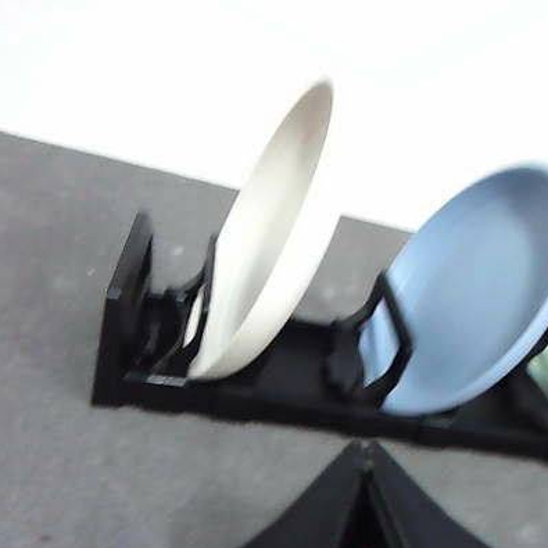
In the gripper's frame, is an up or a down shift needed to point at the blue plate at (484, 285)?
down
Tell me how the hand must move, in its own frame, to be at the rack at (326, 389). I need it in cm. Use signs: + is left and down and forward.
[2.7, 12.5, 30.6]
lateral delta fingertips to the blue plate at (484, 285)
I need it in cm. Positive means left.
-8.7
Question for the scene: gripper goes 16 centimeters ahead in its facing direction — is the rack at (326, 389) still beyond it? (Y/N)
Y
